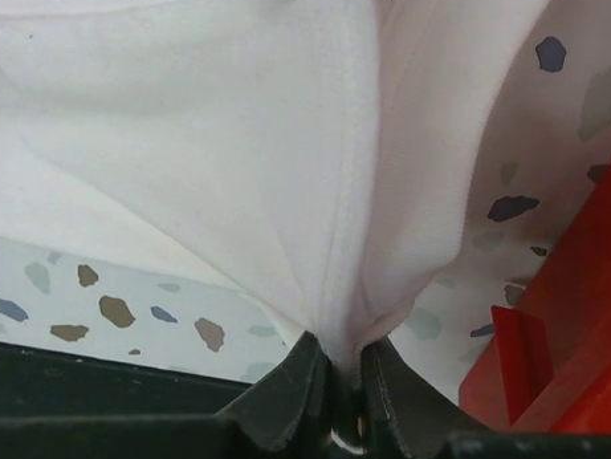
Input: please estimate depth for the surface at <186, 88>
[mm]
Output: 154 mm
Input: Could you work out the distance between the surface at <127, 65> and the surface at <15, 32>, in mm?
Output: 32 mm
Input: How far back from the lens is the surface at <467, 29>, in mm?
Output: 127 mm
Input: The surface at <1, 147> and the surface at <134, 64>: which is further from the camera?
Output: the surface at <1, 147>
Input: distance camera the surface at <15, 32>
[mm]
Output: 154 mm
Input: How far from the camera would you say the surface at <289, 195> is, in mm?
Output: 161 mm
Input: Looking at this photo, what's the depth of the surface at <127, 65>, in mm?
Output: 152 mm
Input: Find the distance between the surface at <134, 64> and the surface at <467, 29>. [mm]
Output: 90 mm
